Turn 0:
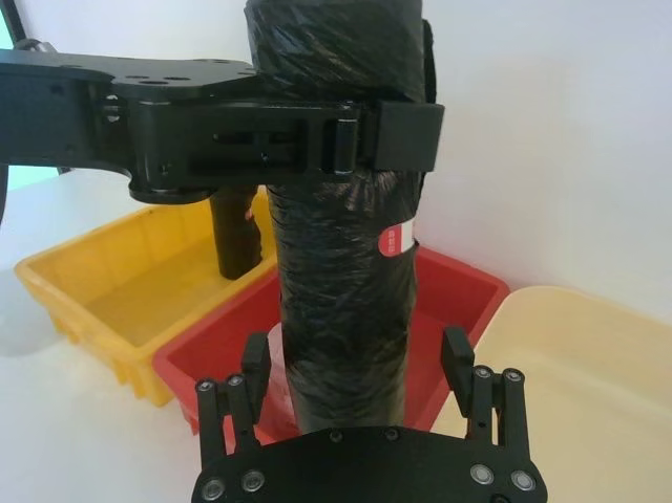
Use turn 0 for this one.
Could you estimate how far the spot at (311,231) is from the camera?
~0.14 meters
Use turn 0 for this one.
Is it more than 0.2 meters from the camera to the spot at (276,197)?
no
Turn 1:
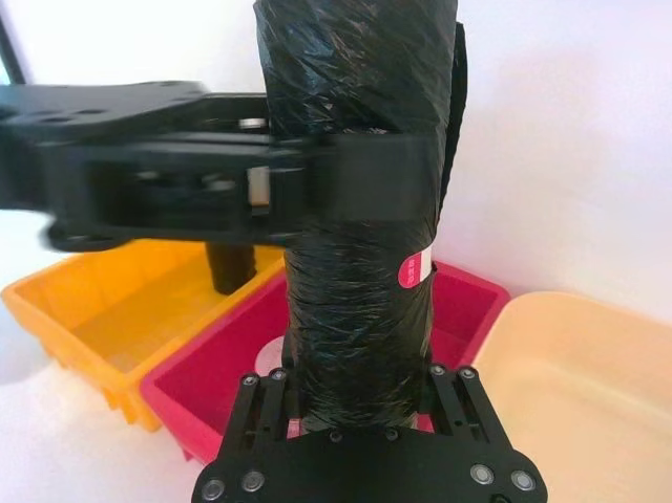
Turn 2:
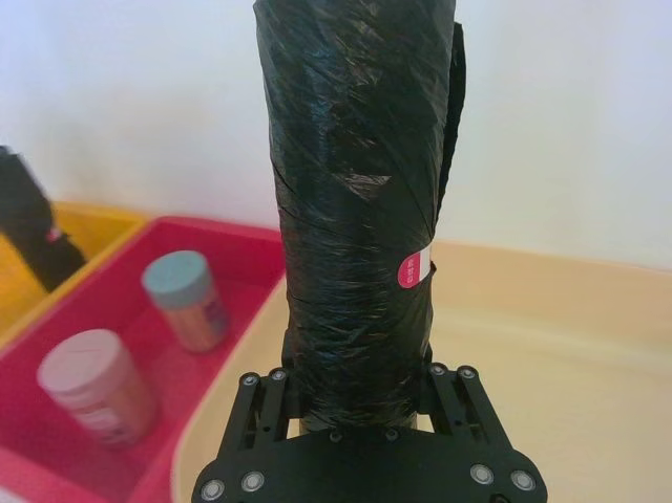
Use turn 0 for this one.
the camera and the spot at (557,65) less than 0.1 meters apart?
no
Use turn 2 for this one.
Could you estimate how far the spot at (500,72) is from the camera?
~0.26 meters
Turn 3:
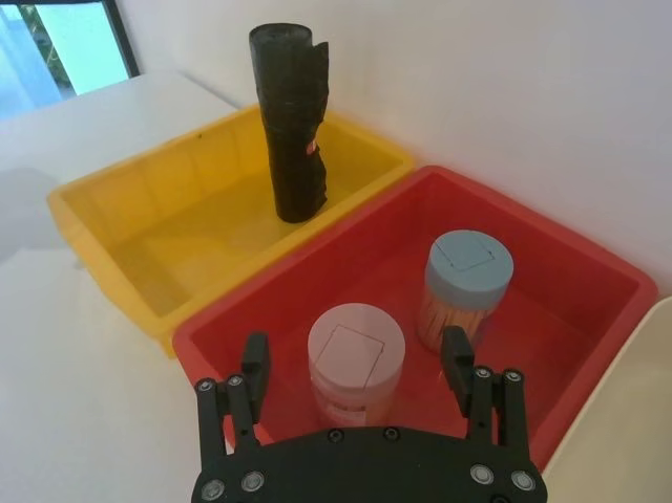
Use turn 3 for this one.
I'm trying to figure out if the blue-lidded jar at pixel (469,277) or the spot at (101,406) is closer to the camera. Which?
the blue-lidded jar at pixel (469,277)
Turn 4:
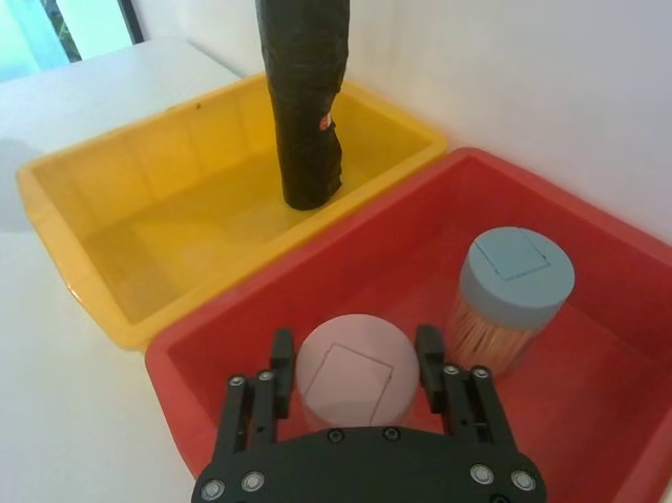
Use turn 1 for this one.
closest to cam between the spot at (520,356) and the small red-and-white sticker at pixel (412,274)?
the small red-and-white sticker at pixel (412,274)
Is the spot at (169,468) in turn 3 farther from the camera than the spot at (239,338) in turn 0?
no
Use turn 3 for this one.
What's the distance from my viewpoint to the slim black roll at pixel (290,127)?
~0.32 meters
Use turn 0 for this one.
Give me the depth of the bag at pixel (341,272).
~0.14 meters
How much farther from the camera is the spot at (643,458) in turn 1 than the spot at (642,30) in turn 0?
0.05 meters
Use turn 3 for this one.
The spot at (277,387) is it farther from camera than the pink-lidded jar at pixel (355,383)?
yes
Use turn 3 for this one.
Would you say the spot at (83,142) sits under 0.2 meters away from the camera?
no
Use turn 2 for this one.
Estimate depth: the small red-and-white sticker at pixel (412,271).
~0.12 meters
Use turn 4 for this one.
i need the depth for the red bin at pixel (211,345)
~0.22 meters
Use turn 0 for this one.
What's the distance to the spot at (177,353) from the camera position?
~0.30 meters
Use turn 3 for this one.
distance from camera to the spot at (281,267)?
~0.28 meters
